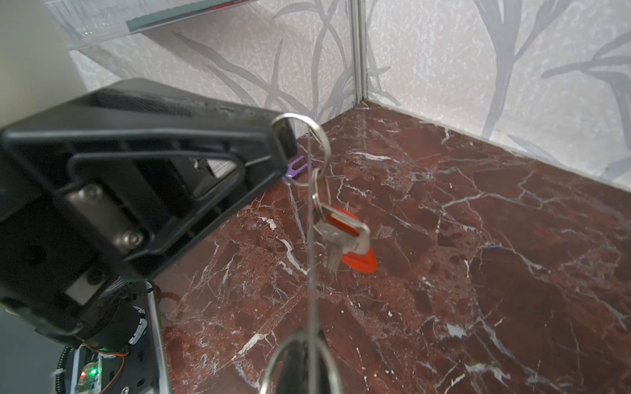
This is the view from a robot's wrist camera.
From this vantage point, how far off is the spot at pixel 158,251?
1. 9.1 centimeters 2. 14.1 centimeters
1
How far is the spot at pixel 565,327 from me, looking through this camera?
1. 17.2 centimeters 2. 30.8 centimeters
2
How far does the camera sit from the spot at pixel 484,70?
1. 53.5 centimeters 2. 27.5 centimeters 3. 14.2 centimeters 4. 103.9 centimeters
1
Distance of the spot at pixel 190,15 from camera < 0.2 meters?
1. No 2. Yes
1
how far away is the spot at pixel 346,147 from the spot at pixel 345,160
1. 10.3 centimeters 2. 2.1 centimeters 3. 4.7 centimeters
3
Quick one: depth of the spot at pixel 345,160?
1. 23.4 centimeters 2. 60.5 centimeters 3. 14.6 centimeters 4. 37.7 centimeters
2
